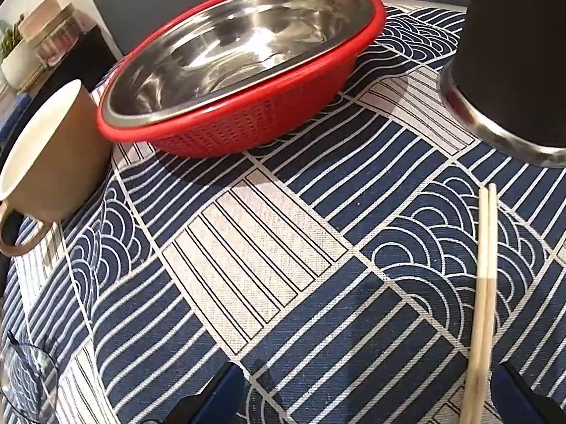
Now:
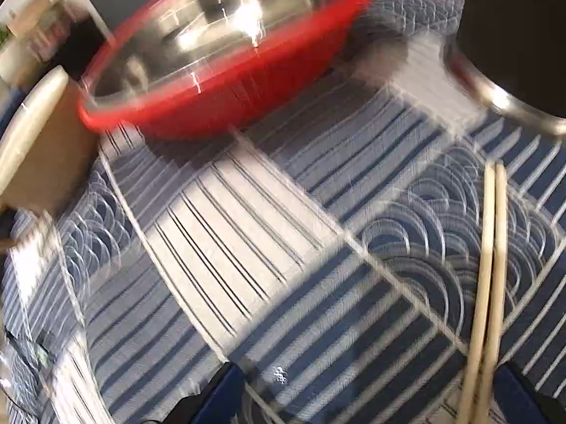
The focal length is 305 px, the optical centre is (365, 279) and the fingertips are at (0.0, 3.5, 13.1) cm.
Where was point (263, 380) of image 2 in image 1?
[276, 383]
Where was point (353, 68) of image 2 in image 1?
[357, 97]
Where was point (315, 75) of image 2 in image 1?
[324, 103]
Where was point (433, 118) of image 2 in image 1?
[431, 144]
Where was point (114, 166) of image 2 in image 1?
[124, 175]
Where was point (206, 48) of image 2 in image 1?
[220, 71]
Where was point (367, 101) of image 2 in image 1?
[371, 127]
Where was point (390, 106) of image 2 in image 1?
[393, 133]
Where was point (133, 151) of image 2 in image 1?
[144, 164]
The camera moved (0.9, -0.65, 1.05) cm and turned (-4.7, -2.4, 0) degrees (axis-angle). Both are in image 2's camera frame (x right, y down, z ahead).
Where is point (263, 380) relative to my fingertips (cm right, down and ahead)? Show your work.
In image 1: (276, 383)
Lens distortion: too large to triangulate
Depth by eye ≈ 11.2 cm
Right of the camera ≈ -4.1 cm
Down from the camera ≈ 4.0 cm
From the fingertips = (right, down, depth) - fingertips = (-4.1, 4.0, 11.2) - (0.0, 3.5, 13.1) = (-4.1, 0.5, -1.9) cm
If I closed now, would that point be between the fingertips? maybe
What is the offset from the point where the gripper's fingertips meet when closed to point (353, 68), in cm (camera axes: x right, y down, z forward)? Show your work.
In image 1: (357, 97)
Lens distortion: too large to triangulate
Depth by eye ≈ 14.6 cm
Right of the camera ≈ -0.7 cm
Down from the camera ≈ -12.3 cm
From the fingertips = (right, down, depth) - fingertips = (-0.7, -12.3, 14.6) - (0.0, 3.5, 13.1) = (-0.7, -15.8, 1.5) cm
If I closed now, would that point be between the fingertips? no
